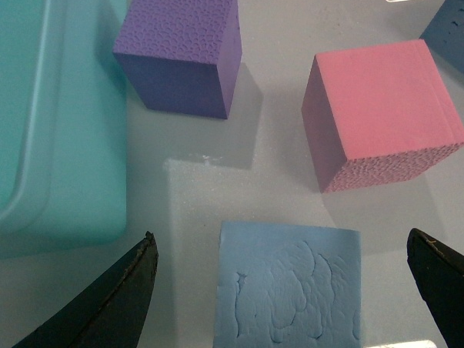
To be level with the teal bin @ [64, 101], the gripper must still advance 1.9 in.
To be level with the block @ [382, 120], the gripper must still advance 2.5 in.
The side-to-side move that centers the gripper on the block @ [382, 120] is 2.2 in right.
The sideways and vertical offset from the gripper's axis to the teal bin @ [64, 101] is 3.4 in left and 1.2 in up.
